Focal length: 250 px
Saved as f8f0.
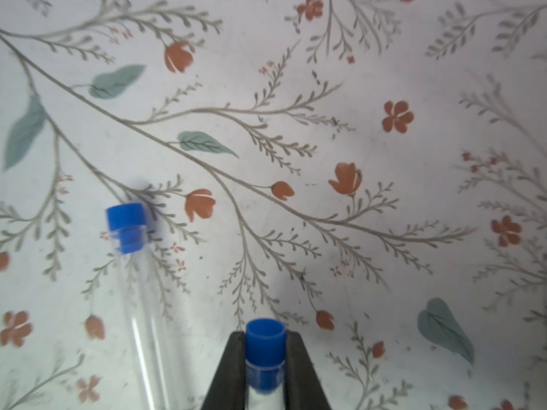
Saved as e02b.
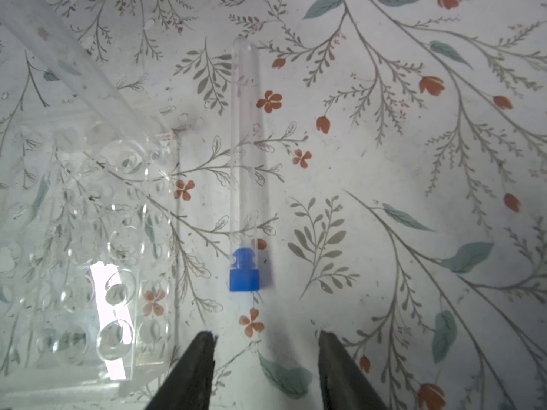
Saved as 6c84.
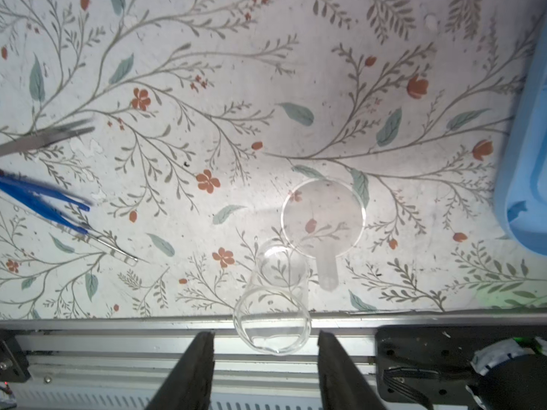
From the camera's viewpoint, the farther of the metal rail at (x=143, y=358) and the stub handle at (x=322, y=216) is the metal rail.
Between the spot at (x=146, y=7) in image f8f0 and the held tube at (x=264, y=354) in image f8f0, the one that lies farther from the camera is the spot at (x=146, y=7) in image f8f0.
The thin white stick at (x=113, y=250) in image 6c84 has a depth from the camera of 9.0in.
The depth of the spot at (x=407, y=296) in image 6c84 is 7.9in.
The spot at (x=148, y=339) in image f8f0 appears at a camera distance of 4.6in.
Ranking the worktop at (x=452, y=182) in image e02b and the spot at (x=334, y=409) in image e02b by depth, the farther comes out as the worktop at (x=452, y=182) in image e02b.
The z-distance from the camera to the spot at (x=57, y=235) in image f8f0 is 4.7in.
